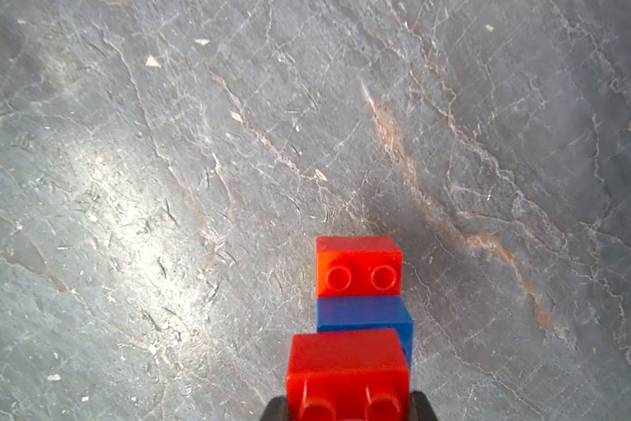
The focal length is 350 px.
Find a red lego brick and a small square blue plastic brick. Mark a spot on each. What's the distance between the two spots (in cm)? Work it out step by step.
Red lego brick: pixel (359, 263), depth: about 12.8 cm
Small square blue plastic brick: pixel (366, 311), depth: about 11.8 cm
Offset in the image plane: about 1.4 cm
Depth offset = 12.8 - 11.8 = 1.0 cm
Total distance = sqrt(offset in the image plane^2 + depth offset^2) = sqrt(1.4^2 + 1.0^2) = 1.7 cm
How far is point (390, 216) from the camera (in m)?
0.184
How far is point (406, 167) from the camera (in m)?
0.179
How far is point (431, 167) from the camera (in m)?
0.180
